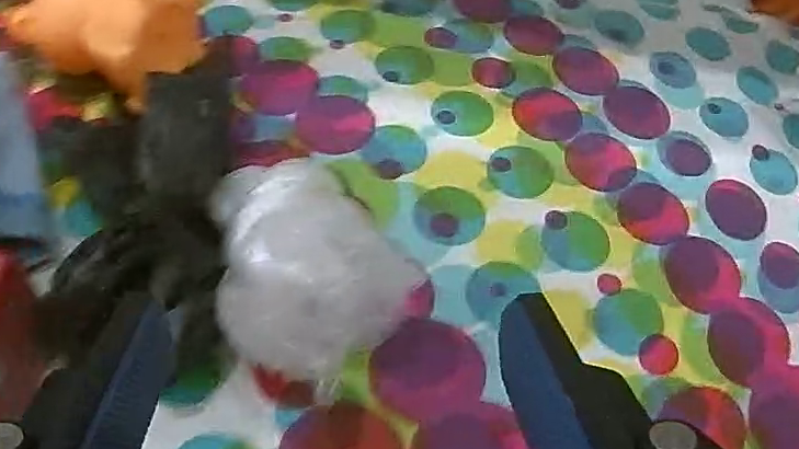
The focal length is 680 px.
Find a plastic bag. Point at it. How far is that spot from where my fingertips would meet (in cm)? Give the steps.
Where the fingertips would meet: at (338, 317), depth ≈ 12.9 cm
Plastic bag: at (312, 286), depth ≈ 16.6 cm
Forward = object depth − fingertip depth = 16.6 − 12.9 = 3.7 cm
Right of the fingertips ≈ -0.6 cm
Down from the fingertips ≈ 0.2 cm
Total distance = √(forward² + right² + down²) = √(3.7² + (-0.6)² + 0.2²) = 3.8 cm
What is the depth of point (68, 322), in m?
0.16
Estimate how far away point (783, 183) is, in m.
0.23
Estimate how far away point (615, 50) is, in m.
0.28
